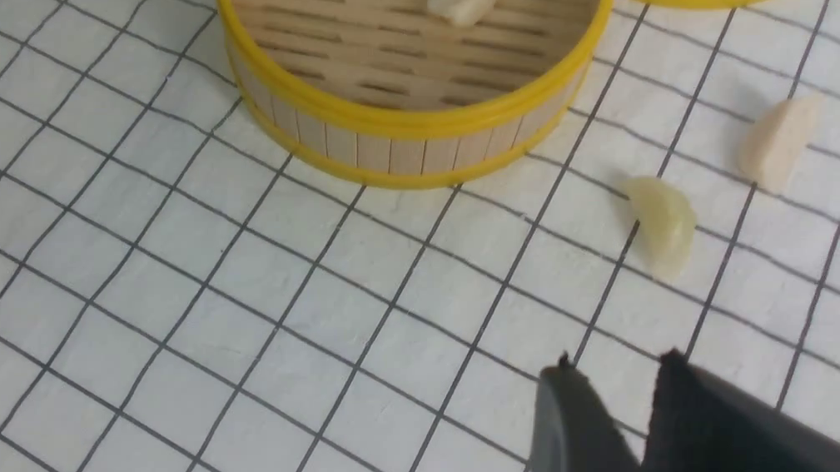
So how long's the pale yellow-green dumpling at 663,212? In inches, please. 2.1 in
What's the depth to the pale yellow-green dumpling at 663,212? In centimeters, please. 40.3 cm
